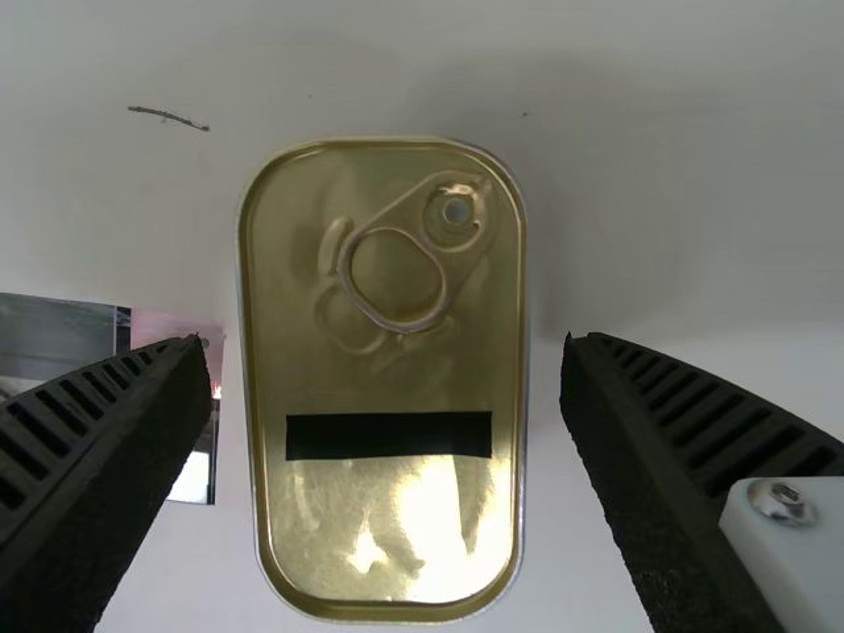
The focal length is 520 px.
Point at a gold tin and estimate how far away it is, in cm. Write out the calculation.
Location: (383, 383)
Edge pixels: (245, 382), (525, 378)
Size in pixels = √((525 − 245)² + (382 − 378)²) = 280 px
True size ≈ 5.9 cm
Distance = focal length × true size ÷ size in pixels = 520 × 5.9 ÷ 280 = 11.0 cm
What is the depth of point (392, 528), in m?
0.112
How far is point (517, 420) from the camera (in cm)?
11.1
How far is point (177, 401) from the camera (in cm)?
9.9
